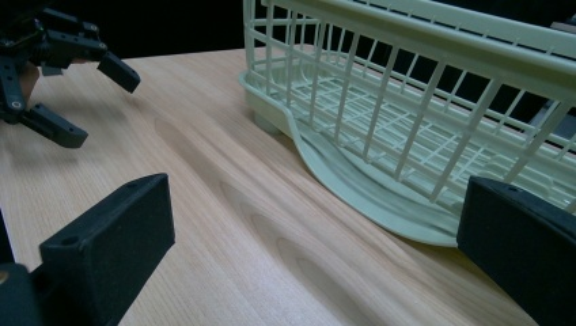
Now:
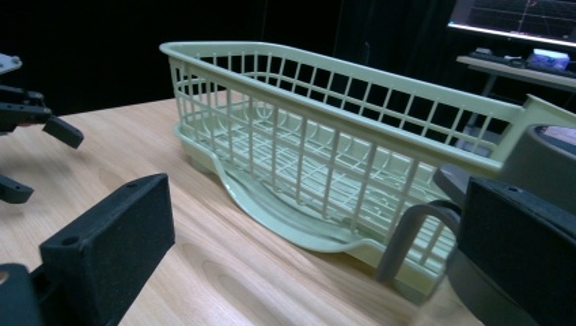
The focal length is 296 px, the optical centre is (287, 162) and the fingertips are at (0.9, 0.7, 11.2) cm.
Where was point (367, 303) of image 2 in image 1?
[486, 317]
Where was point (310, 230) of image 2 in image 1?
[403, 213]
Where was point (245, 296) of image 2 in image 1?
[331, 289]
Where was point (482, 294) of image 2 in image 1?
out of view
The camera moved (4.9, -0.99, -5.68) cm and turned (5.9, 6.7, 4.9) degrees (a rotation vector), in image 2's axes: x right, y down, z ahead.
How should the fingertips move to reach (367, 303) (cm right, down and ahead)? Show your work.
In image 1: (486, 317)
Lens distortion: small
Corrected for the turn = (486, 317) rotated by (-5.9, -6.7, -4.9) degrees = (462, 329)
Disparity in x = 462 - 367 = 95 px
Pixels from centre = 462 - 287 = 175 px
Depth = (focal length * move right - pixels from centre * move ahead) / disparity = (296 * 4.9 - 175 * (-5.68)) / 95 = (1450.4 - (-994)) / 95 = 2444.4 / 95 = 25.7 cm
Right of the camera = (x - centre x) * depth / focal length = (367 - 287) * 25.7 / 296 = 6.9 cm
Down from the camera = (y - centre y) * depth / focal length = (303 - 162) * 25.7 / 296 = 12.2 cm
Offset = (right, down, depth) - fingertips = (6.9, 12.2, 25.7) - (0.9, 0.7, 11.2) = (6.0, 11.5, 14.5) cm
Between the fingers? no
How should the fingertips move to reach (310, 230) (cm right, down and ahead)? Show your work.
In image 1: (403, 213)
Lens distortion: small
Corrected for the turn = (403, 213) rotated by (-5.9, -6.7, -4.9) degrees = (372, 234)
Disparity in x = 372 - 310 = 62 px
Pixels from centre = 372 - 287 = 85 px
Depth = (focal length * move right - pixels from centre * move ahead) / disparity = (296 * 4.9 - 85 * (-5.68)) / 62 = (1450.4 - (-482.8)) / 62 = 1933.2 / 62 = 31.2 cm
Right of the camera = (x - centre x) * depth / focal length = (310 - 287) * 31.2 / 296 = 2.4 cm
Down from the camera = (y - centre y) * depth / focal length = (230 - 162) * 31.2 / 296 = 7.2 cm
Offset = (right, down, depth) - fingertips = (2.4, 7.2, 31.2) - (0.9, 0.7, 11.2) = (1.5, 6.5, 20.0) cm
Between the fingers? no
